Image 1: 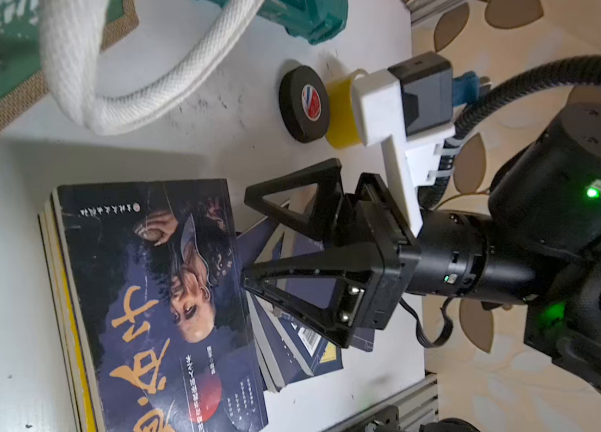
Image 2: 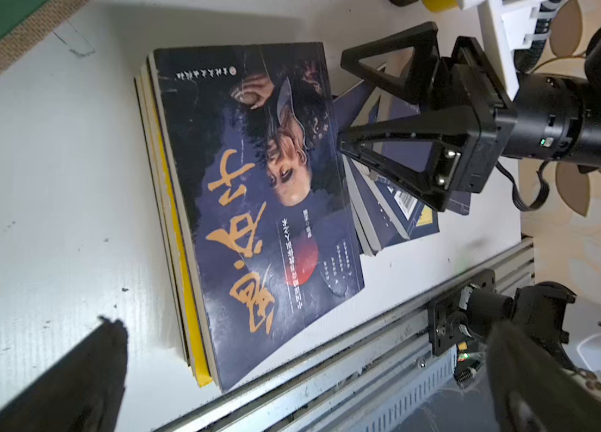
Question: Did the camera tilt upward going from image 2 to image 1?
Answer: yes

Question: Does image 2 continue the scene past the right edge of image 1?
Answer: no

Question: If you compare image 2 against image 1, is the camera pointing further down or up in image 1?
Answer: up

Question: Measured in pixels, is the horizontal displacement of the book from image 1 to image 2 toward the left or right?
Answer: right

